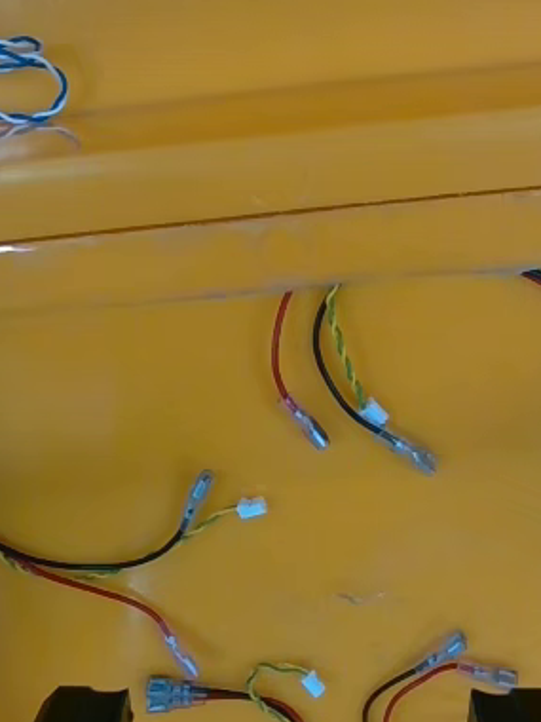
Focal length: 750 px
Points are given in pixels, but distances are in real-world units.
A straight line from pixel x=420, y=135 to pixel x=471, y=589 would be one hundred seventy-three millimetres long.
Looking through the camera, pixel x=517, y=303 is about two hundred seventeen millimetres away.
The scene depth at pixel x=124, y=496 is two hundred fifty millimetres.
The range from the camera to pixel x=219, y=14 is one hundred ninety-one millimetres.
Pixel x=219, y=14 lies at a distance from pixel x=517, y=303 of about one hundred fifteen millimetres.
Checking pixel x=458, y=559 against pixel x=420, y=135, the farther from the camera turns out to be pixel x=458, y=559.
